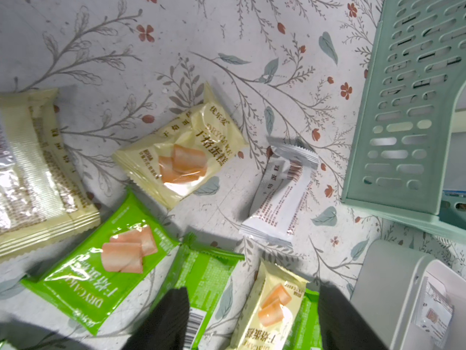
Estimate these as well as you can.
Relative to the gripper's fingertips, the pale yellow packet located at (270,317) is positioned 17mm to the right, 110mm down and 63mm forward.
